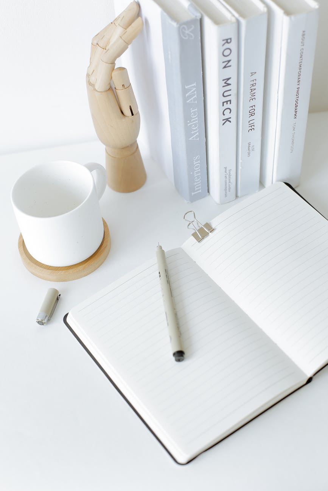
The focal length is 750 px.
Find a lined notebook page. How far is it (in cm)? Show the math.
Location: (207, 366)
Edges: (97, 294), (262, 410)
Apparent span = √((262 - 97)² + (410 - 294)²) = 202 px
Real span ≈ 18.9 cm
Depth = focal length · real span / apparent span = 750 · 18.9 / 202 = 70.2 cm
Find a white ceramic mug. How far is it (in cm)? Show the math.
Location: (60, 210)
Edges: (58, 265), (61, 160)
Apparent span = √((61 - 58)² + (265 - 160)²) = 105 px
Real span ≈ 11.0 cm
Depth = focal length · real span / apparent span = 750 · 11.0 / 105 = 78.6 cm
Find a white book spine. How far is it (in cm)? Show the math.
Location: (221, 106)
Edges: (219, 25), (222, 202)
Apparent span = √((222 - 219)² + (202 - 25)²) = 177 px
Real span ≈ 18.1 cm
Depth = focal length · real span / apparent span = 750 · 18.1 / 177 = 76.7 cm
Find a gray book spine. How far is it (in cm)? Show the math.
Location: (186, 105)
Edges: (180, 23), (192, 199)
Apparent span = √((192 - 180)² + (199 - 23)²) = 176 px
Real span ≈ 18.3 cm
Depth = focal length · real span / apparent span = 750 · 18.3 / 176 = 78.0 cm
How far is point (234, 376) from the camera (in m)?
0.68
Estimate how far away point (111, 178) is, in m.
0.88
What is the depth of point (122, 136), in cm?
81.0
